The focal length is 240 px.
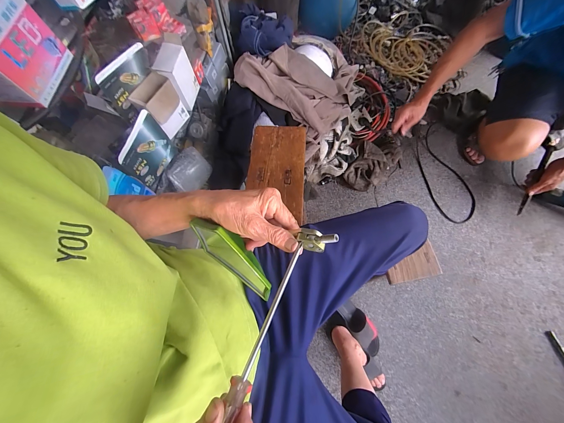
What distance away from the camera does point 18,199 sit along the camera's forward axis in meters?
0.174

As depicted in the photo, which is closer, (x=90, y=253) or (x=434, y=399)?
(x=90, y=253)

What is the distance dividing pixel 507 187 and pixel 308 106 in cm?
95.5

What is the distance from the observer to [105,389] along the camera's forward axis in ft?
0.695

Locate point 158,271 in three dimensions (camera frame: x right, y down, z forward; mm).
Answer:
(-148, 72, 284)

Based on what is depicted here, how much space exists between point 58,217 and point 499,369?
1.237 m

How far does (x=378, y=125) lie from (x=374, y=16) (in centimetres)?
75.3

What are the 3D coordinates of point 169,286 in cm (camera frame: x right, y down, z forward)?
(-13.9, 9.2, 29.3)

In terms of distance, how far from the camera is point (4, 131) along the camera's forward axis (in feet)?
0.556

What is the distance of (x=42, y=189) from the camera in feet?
0.623

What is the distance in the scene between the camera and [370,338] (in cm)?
79.4

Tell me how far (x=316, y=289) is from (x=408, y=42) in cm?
143.4

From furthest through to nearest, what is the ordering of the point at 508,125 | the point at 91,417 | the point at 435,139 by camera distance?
the point at 435,139, the point at 508,125, the point at 91,417

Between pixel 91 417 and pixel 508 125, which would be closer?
pixel 91 417

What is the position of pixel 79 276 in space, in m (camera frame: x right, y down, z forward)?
(-0.168, 0.054, 0.197)

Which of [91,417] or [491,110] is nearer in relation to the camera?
[91,417]

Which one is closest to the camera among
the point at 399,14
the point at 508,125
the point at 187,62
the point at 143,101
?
the point at 143,101

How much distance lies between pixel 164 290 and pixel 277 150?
0.453 metres

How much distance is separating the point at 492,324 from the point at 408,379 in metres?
0.372

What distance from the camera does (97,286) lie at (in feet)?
0.684

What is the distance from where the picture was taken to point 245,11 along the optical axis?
889 mm

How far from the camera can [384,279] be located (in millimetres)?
918

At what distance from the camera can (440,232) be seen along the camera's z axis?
970 mm
